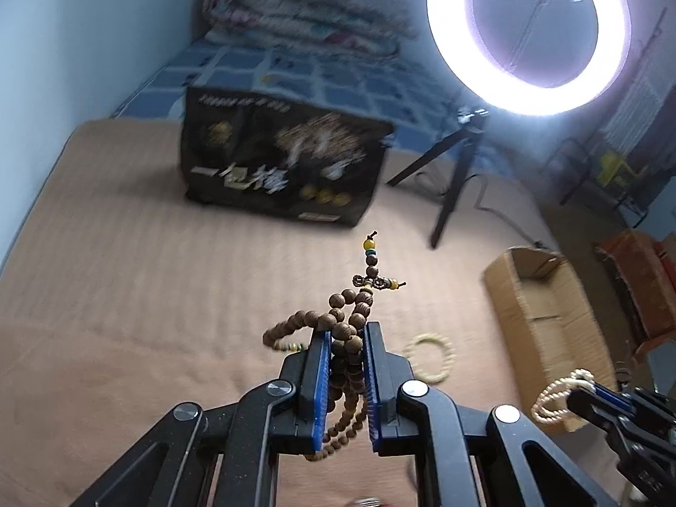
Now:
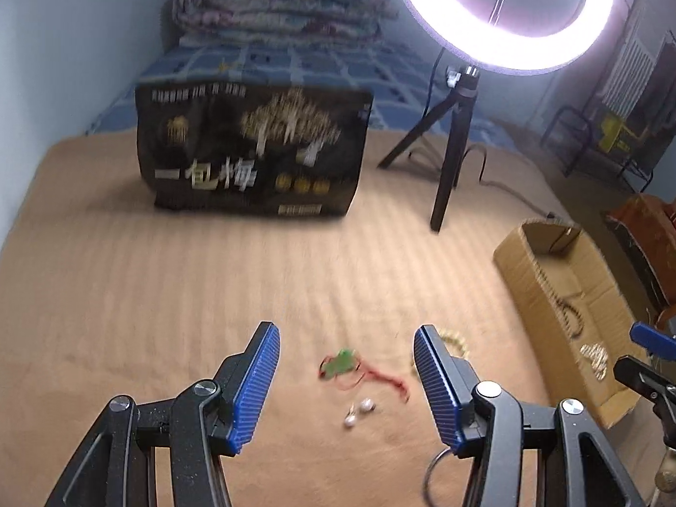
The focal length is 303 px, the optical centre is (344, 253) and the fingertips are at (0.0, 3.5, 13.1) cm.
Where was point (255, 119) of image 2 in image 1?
[292, 134]
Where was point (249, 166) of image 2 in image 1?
[280, 174]
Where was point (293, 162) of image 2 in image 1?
[318, 175]
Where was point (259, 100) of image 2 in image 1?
[299, 119]
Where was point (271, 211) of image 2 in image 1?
[293, 215]
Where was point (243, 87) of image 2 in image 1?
[287, 105]
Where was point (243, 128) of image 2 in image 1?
[278, 140]
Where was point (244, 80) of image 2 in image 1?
[285, 96]
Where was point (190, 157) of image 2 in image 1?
[228, 159]
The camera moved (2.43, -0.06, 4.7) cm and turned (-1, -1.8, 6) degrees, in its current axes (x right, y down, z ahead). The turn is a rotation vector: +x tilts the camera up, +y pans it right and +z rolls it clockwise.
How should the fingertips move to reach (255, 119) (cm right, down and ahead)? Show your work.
Match in image 1: (292, 134)
Lens distortion: too large to triangulate
Depth by eye: about 25.7 cm
Right of the camera: about -8.4 cm
Down from the camera: about -12.6 cm
Offset = (right, down, depth) - fingertips = (-8.4, -12.6, 25.7) - (0.0, 3.5, 13.1) = (-8.4, -16.1, 12.6) cm
Between the fingers? no
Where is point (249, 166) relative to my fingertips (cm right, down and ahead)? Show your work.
Match in image 1: (280, 174)
Lens distortion: too large to triangulate
Depth by eye: about 28.9 cm
Right of the camera: about -9.8 cm
Down from the camera: about -8.9 cm
Offset = (right, down, depth) - fingertips = (-9.8, -8.9, 28.9) - (0.0, 3.5, 13.1) = (-9.8, -12.4, 15.8) cm
Between the fingers? no
